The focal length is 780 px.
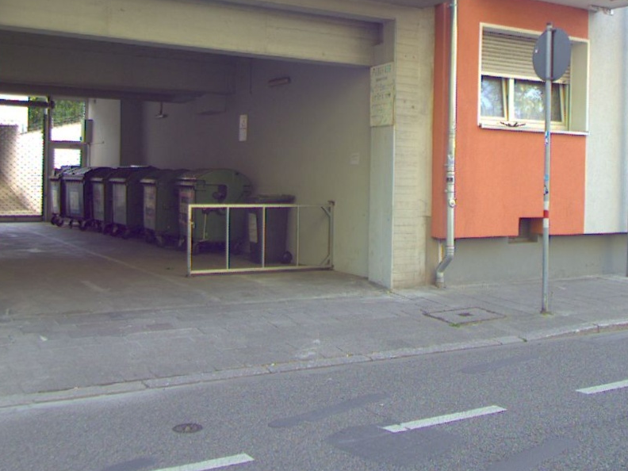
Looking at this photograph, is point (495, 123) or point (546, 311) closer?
point (546, 311)

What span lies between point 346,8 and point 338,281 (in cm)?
331

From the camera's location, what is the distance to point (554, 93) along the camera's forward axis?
11.8 meters

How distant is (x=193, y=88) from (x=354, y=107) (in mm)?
4957

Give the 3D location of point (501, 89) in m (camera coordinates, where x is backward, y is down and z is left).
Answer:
(-11.25, -2.04, -2.72)

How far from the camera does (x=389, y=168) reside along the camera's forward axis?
32.8 ft

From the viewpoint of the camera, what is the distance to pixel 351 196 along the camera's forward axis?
11.1m

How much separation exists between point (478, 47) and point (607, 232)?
372 cm

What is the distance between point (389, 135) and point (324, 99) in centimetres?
198

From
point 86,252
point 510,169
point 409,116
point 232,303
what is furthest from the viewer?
point 86,252

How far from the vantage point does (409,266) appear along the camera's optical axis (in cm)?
1028

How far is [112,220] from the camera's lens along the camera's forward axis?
1675 centimetres

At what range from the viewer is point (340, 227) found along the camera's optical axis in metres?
11.4

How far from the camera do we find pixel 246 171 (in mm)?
13916

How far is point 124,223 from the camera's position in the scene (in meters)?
16.1

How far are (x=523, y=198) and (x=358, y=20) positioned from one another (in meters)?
3.36

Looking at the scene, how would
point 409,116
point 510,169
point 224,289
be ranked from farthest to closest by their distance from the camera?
point 510,169 > point 409,116 > point 224,289

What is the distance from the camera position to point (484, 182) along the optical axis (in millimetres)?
10636

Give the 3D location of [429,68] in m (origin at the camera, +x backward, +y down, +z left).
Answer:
(-10.20, -2.12, -1.53)

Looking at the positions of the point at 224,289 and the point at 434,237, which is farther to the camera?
the point at 434,237

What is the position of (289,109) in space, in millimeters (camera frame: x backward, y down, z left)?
(-12588, -1970, 409)

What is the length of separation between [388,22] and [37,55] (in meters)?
6.14

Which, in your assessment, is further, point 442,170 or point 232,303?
point 442,170
